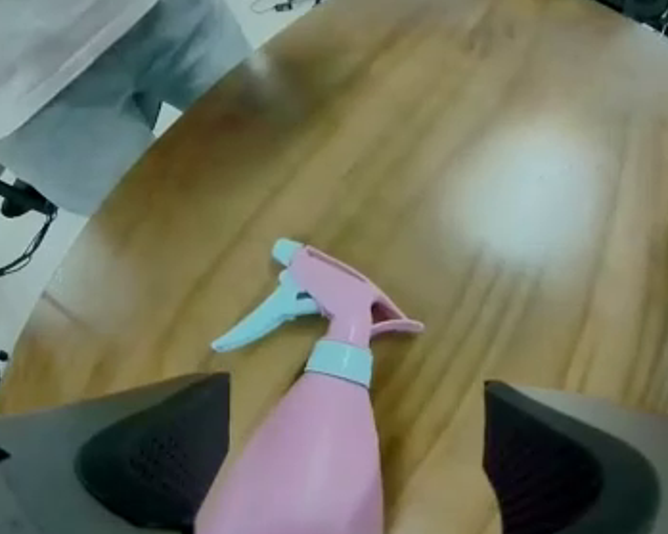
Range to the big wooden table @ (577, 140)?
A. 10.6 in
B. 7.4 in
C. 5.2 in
B
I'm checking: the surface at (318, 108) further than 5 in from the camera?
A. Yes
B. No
A
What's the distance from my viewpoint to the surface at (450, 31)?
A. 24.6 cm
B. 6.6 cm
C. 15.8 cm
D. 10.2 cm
A
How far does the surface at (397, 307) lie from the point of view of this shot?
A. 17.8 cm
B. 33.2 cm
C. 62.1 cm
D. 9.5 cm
A
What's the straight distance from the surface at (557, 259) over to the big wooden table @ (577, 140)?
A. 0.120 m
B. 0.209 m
A
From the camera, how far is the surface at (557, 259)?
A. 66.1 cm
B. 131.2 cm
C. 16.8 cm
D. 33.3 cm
C
